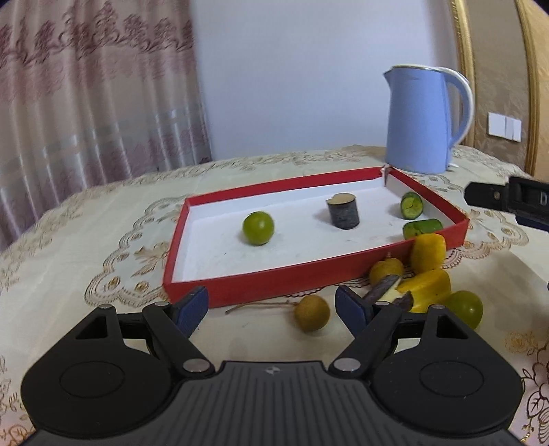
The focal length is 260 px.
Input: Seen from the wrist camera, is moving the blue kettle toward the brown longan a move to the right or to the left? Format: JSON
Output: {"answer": "left"}
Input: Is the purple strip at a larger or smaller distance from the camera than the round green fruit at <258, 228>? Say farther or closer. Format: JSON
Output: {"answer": "closer"}
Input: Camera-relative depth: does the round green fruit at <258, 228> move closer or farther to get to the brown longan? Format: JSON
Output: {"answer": "closer"}
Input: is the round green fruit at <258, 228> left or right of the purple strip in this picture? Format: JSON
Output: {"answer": "left"}
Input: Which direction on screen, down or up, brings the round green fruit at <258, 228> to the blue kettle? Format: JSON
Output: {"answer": "up"}
